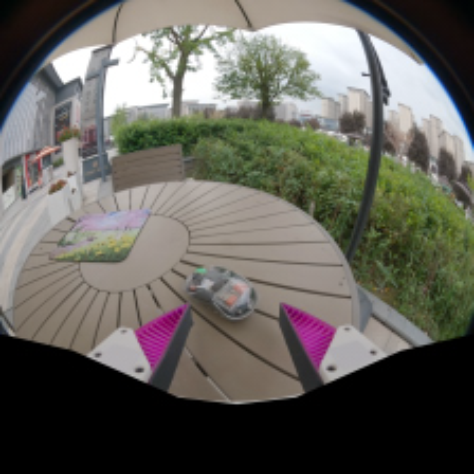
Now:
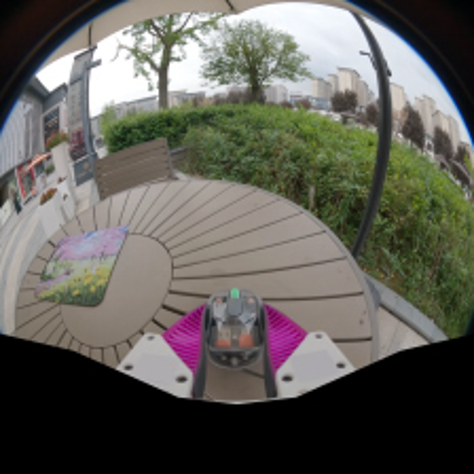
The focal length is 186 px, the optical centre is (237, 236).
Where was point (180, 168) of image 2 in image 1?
[190, 176]
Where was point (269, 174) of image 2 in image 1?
[273, 189]
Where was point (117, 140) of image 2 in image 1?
[129, 143]
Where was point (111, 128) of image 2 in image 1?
[124, 130]
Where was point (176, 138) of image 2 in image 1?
[187, 148]
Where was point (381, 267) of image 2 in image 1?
[375, 280]
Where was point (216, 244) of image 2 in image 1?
[227, 225]
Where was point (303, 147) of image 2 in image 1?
[306, 164]
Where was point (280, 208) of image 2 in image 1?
[279, 206]
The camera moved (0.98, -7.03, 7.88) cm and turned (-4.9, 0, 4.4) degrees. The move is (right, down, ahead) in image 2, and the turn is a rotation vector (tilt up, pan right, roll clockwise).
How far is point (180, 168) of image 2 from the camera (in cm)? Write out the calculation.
In image 1: (190, 176)
Lens distortion: too large to triangulate
Estimated depth ≈ 314.3 cm
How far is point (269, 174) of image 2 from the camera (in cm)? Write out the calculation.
In image 1: (273, 189)
Lens distortion: small
Corrected for the turn = (273, 189) rotated by (4.9, 0, -4.4) degrees = (270, 169)
Disparity in y = 169 - 174 = -5 px, too small to triangulate
Estimated depth ≈ 189.2 cm
